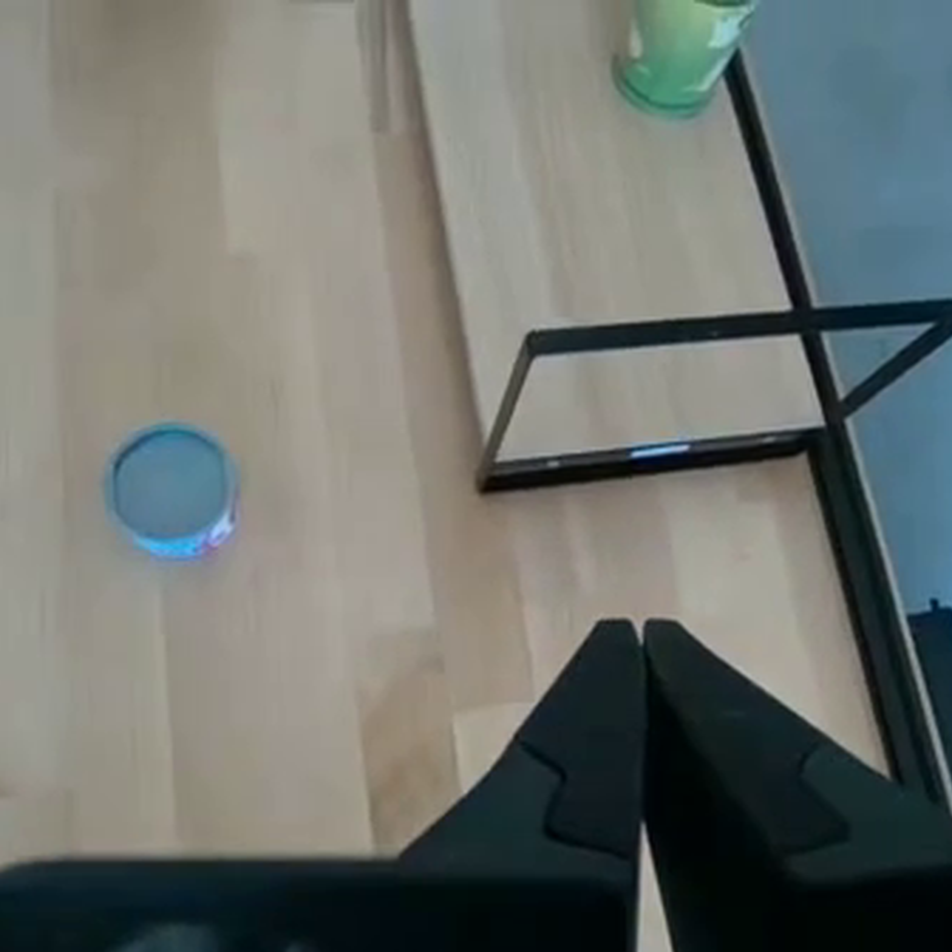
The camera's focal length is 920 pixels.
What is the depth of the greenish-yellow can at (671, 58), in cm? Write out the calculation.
Actual size: about 6.6 cm
Opposite edges: (619, 58), (729, 58)
Size in pixels = 729 - 619 = 110 px
Distance from the camera = focal length * actual size / size in pixels = 920 * 6.6 / 110 = 55.2 cm
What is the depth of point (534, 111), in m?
0.56
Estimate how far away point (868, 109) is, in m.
1.81
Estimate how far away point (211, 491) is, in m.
0.48
